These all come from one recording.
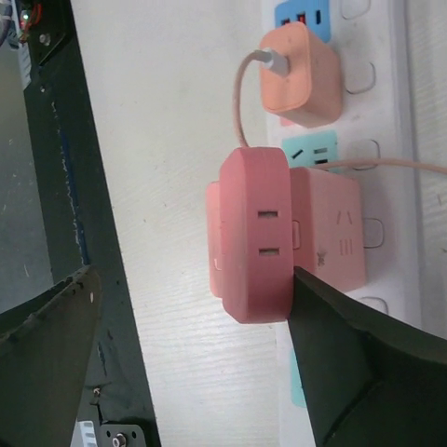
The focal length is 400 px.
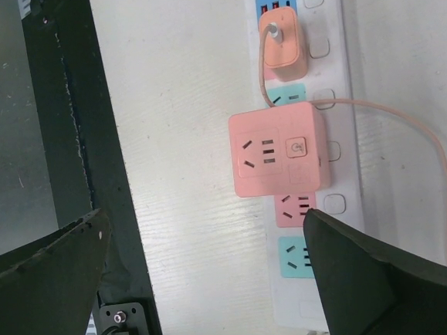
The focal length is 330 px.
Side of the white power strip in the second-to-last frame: right.
